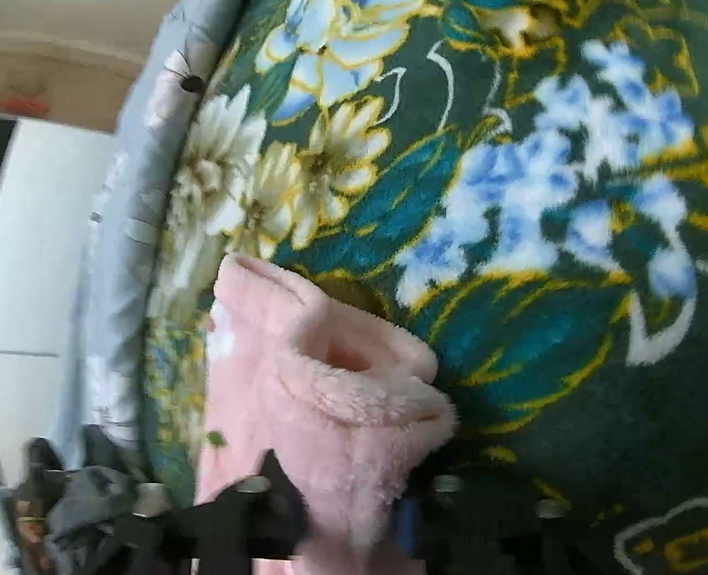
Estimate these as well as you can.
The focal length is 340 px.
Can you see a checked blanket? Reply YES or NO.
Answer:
NO
From this vantage point, how far off is the point at (585, 225), in cm?
Answer:
8.4 centimeters
Please tell me the depth of the blanket at (568, 339) as seen from the camera. [cm]
If it isn't there, say None.
Answer:
8.4 centimeters
